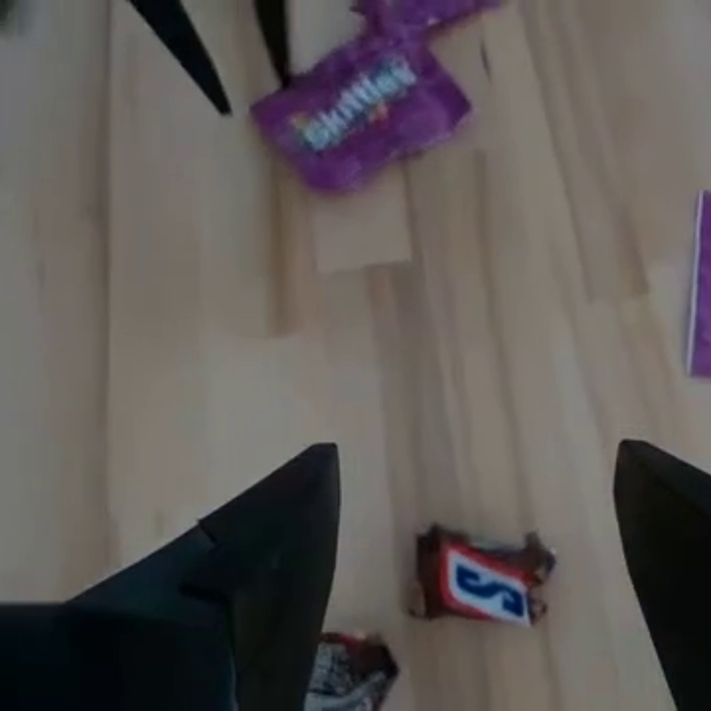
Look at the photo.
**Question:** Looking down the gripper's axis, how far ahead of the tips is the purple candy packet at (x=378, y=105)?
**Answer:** 0.219m

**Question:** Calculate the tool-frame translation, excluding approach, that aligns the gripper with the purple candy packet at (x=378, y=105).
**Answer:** left: 0.022m, up: 0.061m

